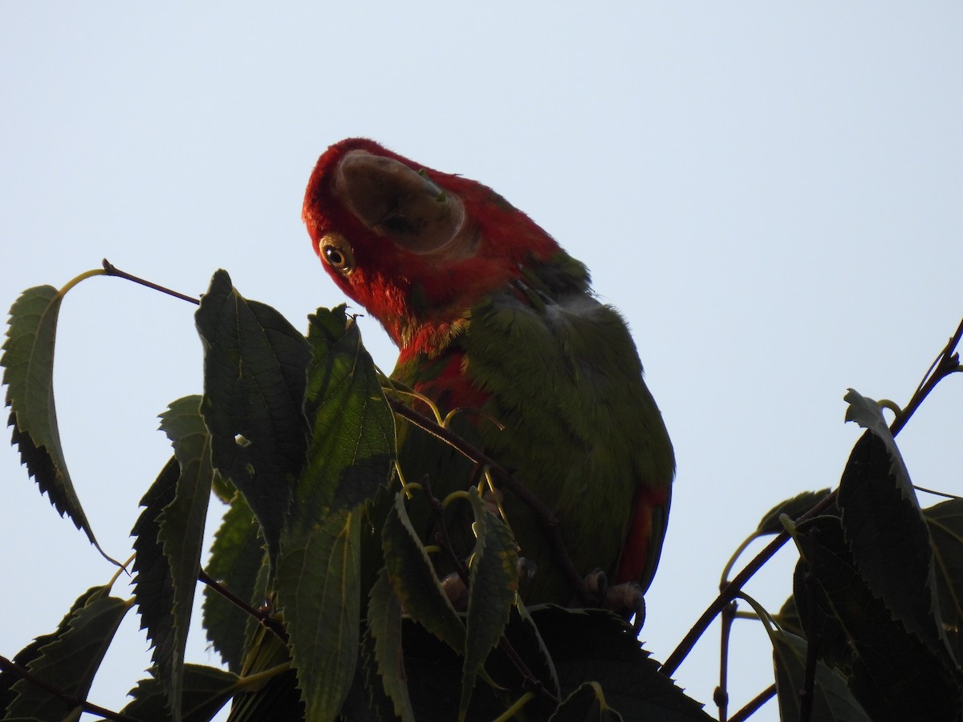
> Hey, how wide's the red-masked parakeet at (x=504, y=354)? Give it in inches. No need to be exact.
3 inches wide.
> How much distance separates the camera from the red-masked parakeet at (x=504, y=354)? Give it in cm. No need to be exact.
About 43 centimetres from the camera.
